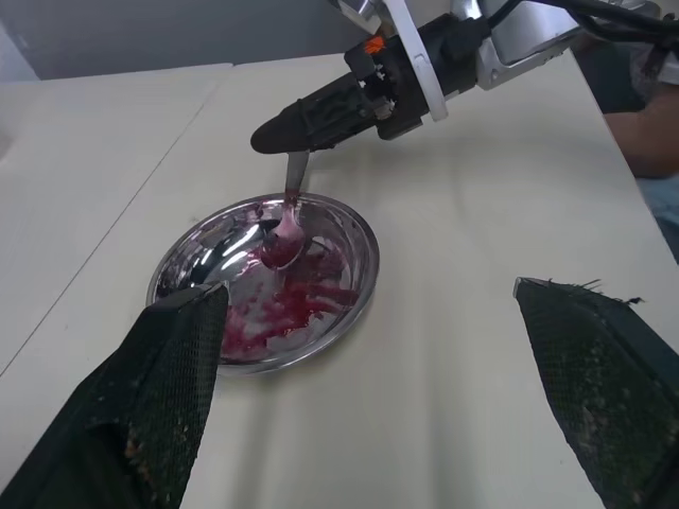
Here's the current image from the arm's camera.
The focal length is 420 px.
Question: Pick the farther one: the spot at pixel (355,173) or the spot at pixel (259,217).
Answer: the spot at pixel (355,173)

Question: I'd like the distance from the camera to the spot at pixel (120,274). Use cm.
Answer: 30.2 cm

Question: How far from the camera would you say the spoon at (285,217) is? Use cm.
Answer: 28.1 cm

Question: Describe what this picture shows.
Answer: A robotic arm with a black tip holds a spoon in a shiny metal dish smeared with a dark red substance on a white table, with dark gripper fingers at the lower edges.

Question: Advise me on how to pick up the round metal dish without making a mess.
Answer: Grip the rim and keep it level.

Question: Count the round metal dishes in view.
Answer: One.

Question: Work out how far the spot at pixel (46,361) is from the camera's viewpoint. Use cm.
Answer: 25.8 cm

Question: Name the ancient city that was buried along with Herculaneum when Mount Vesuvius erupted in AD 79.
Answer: The city was Pompeii.

